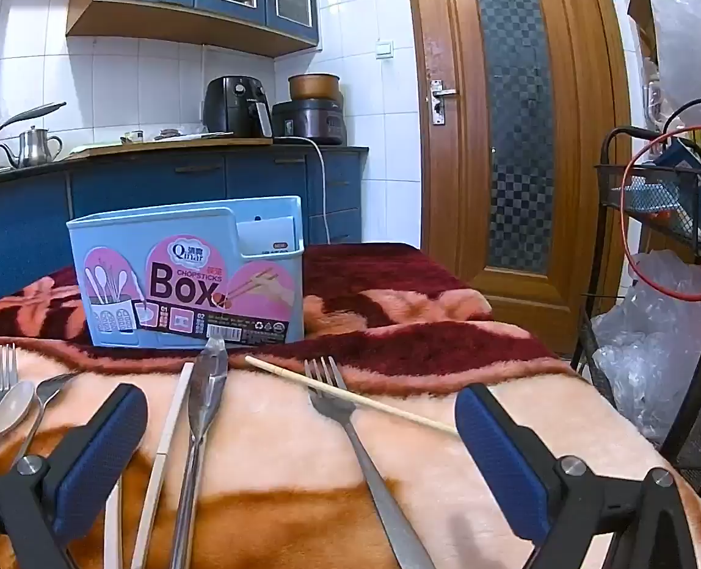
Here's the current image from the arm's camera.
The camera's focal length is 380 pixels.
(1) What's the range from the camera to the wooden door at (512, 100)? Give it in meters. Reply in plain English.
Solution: The depth of the wooden door at (512, 100) is 1.177 meters.
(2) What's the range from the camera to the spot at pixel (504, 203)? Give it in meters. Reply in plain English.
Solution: The depth of the spot at pixel (504, 203) is 1.317 meters.
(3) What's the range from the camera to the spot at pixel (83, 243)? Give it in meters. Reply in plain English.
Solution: The depth of the spot at pixel (83, 243) is 0.234 meters.
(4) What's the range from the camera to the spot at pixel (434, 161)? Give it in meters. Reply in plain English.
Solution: The depth of the spot at pixel (434, 161) is 1.370 meters.
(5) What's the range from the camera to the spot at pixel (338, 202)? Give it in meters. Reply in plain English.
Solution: The depth of the spot at pixel (338, 202) is 1.513 meters.
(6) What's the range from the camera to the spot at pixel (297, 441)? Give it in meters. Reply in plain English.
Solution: The depth of the spot at pixel (297, 441) is 0.177 meters.
